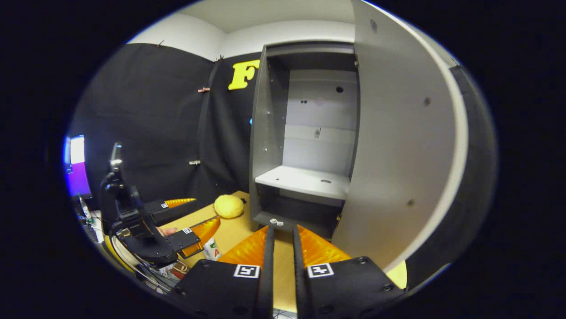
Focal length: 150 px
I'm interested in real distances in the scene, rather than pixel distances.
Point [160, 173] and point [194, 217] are 0.439 m apart.
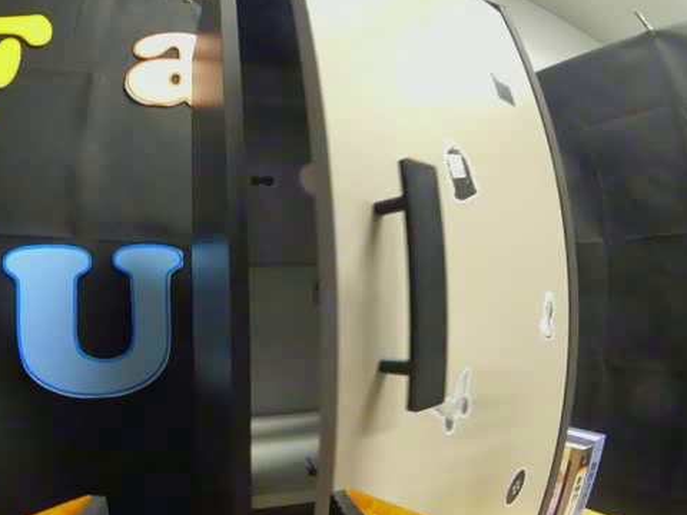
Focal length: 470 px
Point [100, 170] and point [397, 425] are 0.761 m apart.
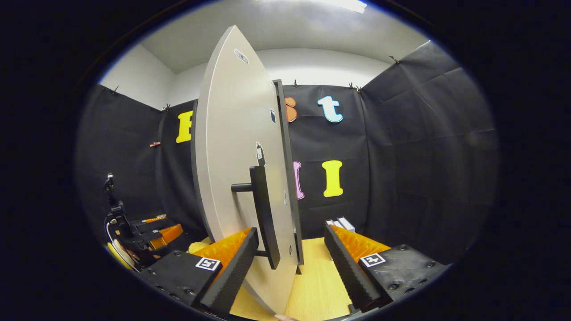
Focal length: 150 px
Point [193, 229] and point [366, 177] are 1.382 m apart.
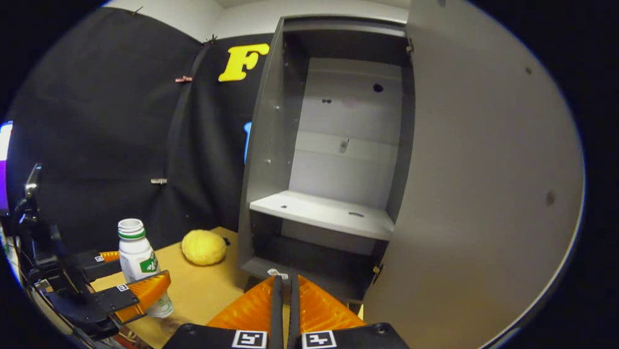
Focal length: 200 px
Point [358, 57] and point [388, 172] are 0.459 m apart.
